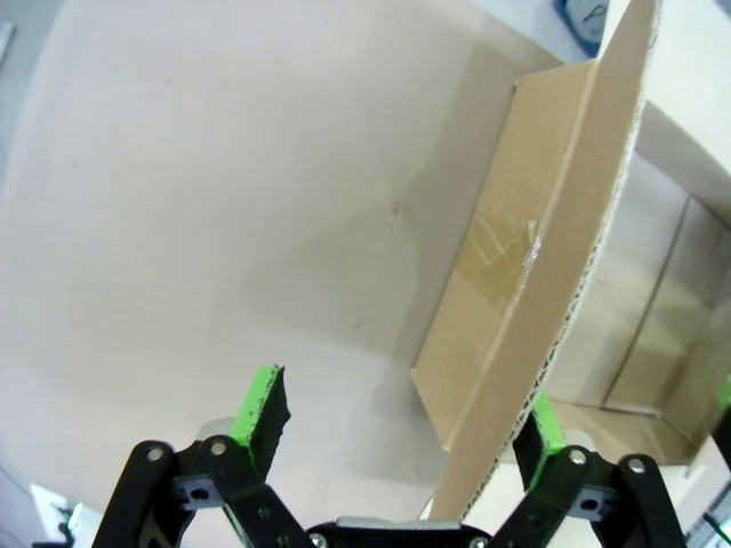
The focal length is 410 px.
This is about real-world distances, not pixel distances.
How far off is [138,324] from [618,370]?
45.1cm

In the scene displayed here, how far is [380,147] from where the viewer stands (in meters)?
0.282

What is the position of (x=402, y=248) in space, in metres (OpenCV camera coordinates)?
(0.027, -0.023, 0.305)

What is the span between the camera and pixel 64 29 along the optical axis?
21.9 centimetres

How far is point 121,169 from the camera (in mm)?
261

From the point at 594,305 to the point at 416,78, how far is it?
0.250 meters

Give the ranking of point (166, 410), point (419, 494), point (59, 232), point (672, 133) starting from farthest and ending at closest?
1. point (419, 494)
2. point (166, 410)
3. point (59, 232)
4. point (672, 133)

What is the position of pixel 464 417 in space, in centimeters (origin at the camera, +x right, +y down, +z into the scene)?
(5.6, 7.9, 22.5)

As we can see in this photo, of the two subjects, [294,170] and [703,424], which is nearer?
[294,170]

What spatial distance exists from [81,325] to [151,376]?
75mm

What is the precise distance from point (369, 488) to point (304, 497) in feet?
0.213

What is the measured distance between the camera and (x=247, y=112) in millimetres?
263

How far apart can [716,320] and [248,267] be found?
1.636 feet

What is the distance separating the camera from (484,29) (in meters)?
0.263

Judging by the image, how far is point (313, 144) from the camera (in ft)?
0.905

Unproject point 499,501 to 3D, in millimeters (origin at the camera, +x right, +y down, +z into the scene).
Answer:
(97, 160, 260)

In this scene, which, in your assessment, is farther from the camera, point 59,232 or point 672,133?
point 59,232

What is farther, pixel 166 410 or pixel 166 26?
pixel 166 410

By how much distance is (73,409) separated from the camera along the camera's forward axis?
1.022ft

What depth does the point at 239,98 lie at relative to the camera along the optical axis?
0.260 meters

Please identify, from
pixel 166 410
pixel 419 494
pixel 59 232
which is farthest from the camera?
pixel 419 494

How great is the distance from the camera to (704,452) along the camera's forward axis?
0.246 m

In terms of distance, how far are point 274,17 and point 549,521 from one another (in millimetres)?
309
